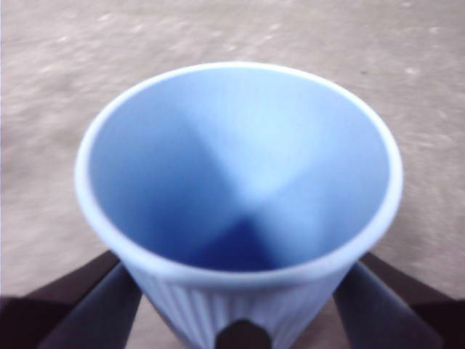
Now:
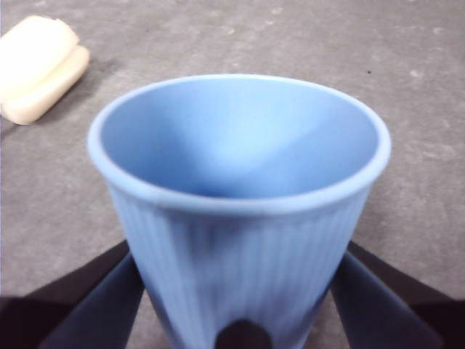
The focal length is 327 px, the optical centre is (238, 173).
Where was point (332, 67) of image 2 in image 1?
[328, 72]
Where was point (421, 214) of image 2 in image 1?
[416, 200]
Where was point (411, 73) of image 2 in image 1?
[406, 70]
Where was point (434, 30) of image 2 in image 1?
[431, 29]
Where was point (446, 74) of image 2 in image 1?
[442, 69]
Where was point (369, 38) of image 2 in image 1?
[365, 42]
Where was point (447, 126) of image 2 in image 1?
[444, 116]
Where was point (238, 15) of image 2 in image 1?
[239, 33]
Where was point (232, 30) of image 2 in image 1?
[233, 46]
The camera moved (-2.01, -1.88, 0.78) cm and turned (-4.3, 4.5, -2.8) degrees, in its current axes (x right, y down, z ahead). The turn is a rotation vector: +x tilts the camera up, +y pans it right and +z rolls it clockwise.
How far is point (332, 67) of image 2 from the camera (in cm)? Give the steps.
Same point in image 1: (328, 72)
Lens distortion: small
Corrected for the turn = (328, 72) rotated by (4.3, -4.5, 2.8) degrees = (308, 51)
Parallax in x = 308 - 332 = -24 px
Pixels from centre = 308 - 238 = 70 px
Depth = (focal length * move right - pixels from centre * move ahead) / parallax = (327 * (-2.01) - 70 * 0.78) / (-24) = (-657.27 - 54.6) / (-24) = -711.87 / (-24) = 29.7 cm
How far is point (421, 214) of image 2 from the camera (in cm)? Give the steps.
Same point in image 1: (416, 200)
Lens distortion: small
Corrected for the turn = (416, 200) rotated by (4.3, -4.5, 2.8) degrees = (382, 183)
Parallax in x = 382 - 421 = -39 px
Pixels from centre = 382 - 238 = 144 px
Depth = (focal length * move right - pixels from centre * move ahead) / parallax = (327 * (-2.01) - 144 * 0.78) / (-39) = (-657.27 - 112.32) / (-39) = -769.59 / (-39) = 19.7 cm
